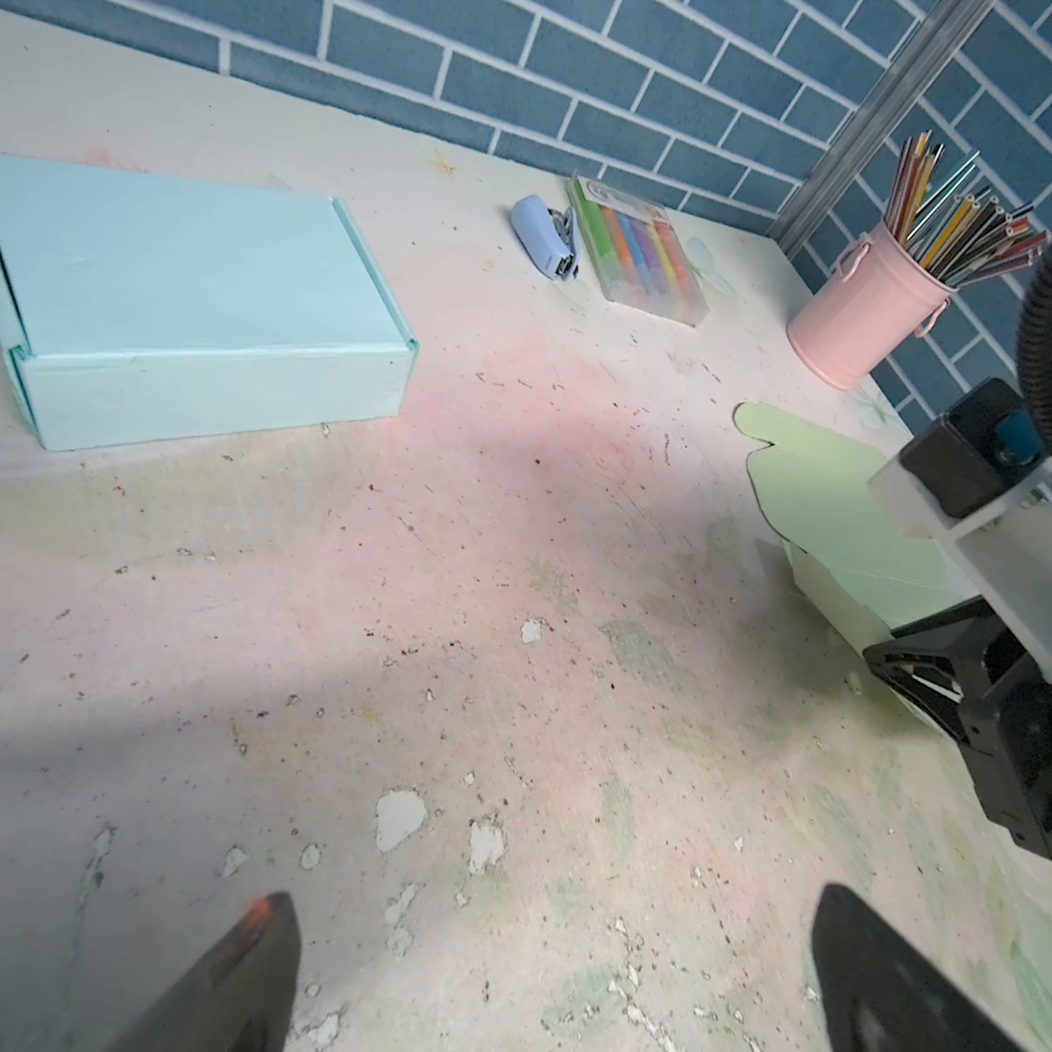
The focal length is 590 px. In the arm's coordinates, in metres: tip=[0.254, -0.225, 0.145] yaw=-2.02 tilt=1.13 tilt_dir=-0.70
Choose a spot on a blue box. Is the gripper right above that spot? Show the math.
Blue box: pixel (189, 292)
Going straight down, the gripper lands at: (351, 971)
Error right in the image ≈ -0.114 m
Error up in the image ≈ 0.218 m
Image right, in the arm's axes = (cos(yaw), sin(yaw)) = (cos(-2.02), sin(-2.02)) = (-0.434, -0.901)
Image up, in the arm's axes = (-sin(yaw), cos(yaw)) = (0.901, -0.434)
Move = error right × image right + error up × image up = -0.114 × (-0.434, -0.901) + 0.218 × (0.901, -0.434) = (0.246, 0.008) m
New position = tip + move = (0.254, -0.225) + (0.246, 0.008) = (0.500, -0.217) m
Length of the move = √(0.246² + 0.008²) = 0.246 m
Lined up (within 0.02 m)? 0.246 ≥ 0.02, so no
